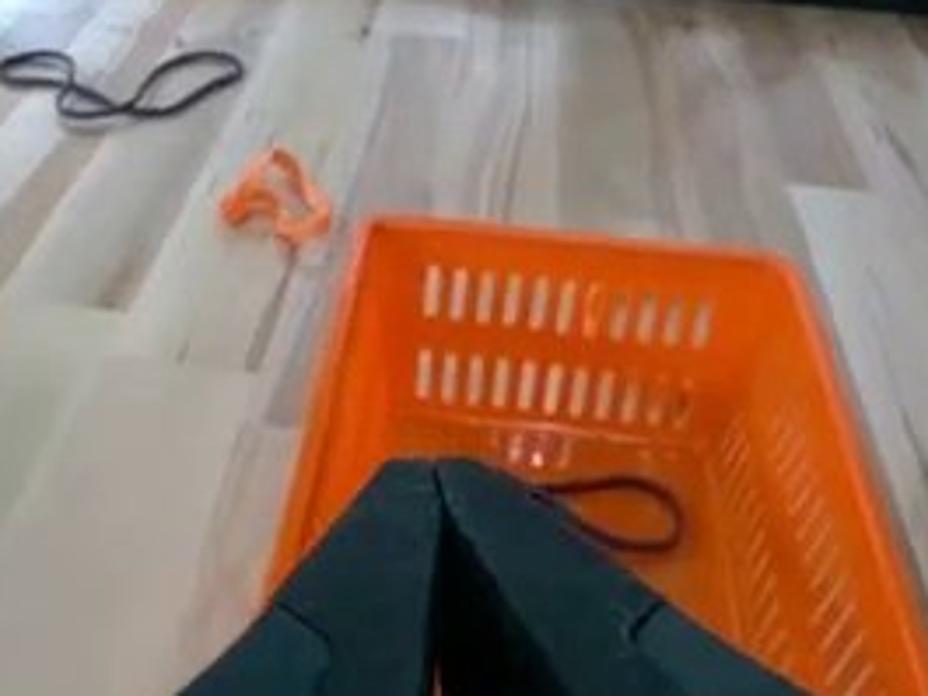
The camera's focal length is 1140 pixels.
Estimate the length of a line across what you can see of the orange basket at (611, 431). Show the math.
Physical size ≈ 11.3 cm
Edge pixels: (314, 376), (879, 500)
Size in pixels = sqrt((879 - 314)^2 + (500 - 376)^2) = 578 px
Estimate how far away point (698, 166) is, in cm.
44.8
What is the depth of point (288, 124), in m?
0.466
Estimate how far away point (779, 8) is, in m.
0.589
